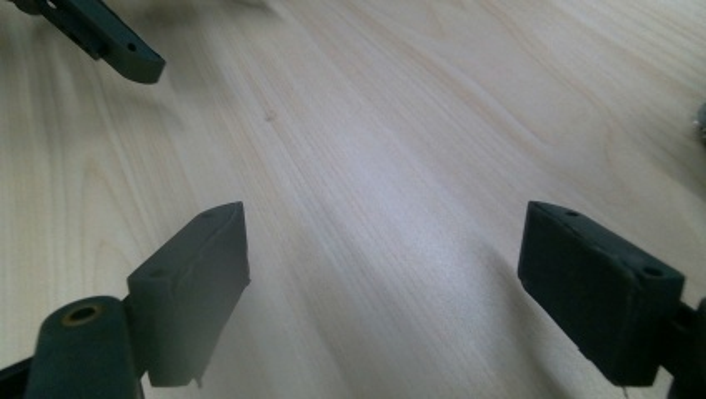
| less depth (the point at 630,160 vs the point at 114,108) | point at 630,160 |
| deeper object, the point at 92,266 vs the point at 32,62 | point at 32,62 |
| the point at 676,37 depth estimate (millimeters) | 149 |
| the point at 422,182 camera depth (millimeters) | 132 |
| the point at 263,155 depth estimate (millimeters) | 147 |
